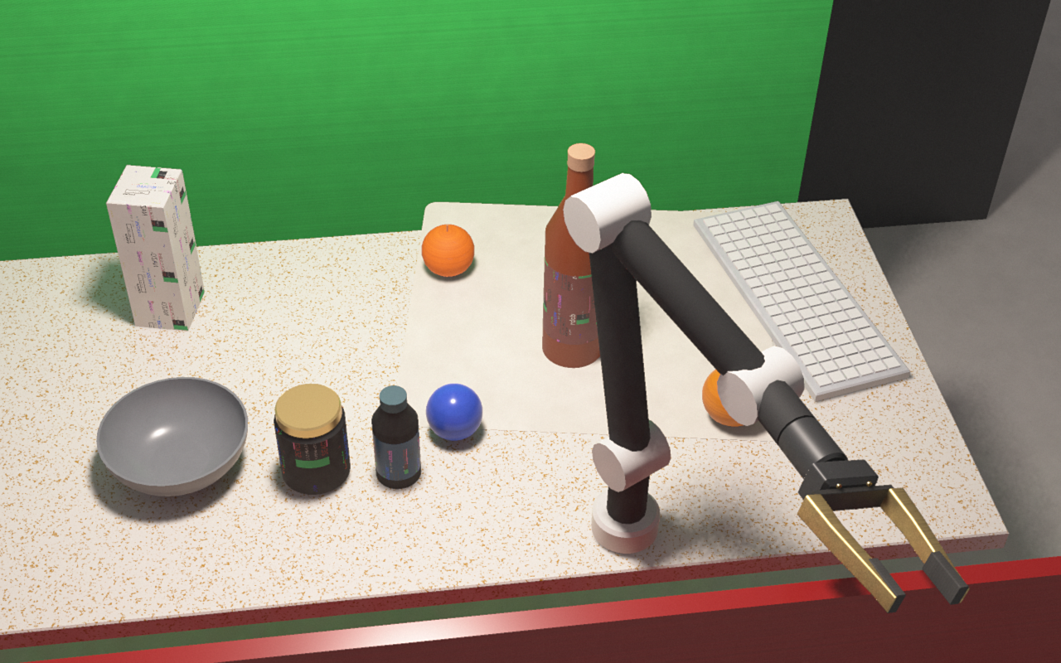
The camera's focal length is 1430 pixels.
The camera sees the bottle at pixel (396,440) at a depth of 5.1 feet.
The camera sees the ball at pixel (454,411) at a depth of 5.4 feet.
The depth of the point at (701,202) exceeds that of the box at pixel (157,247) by 1.8 feet.
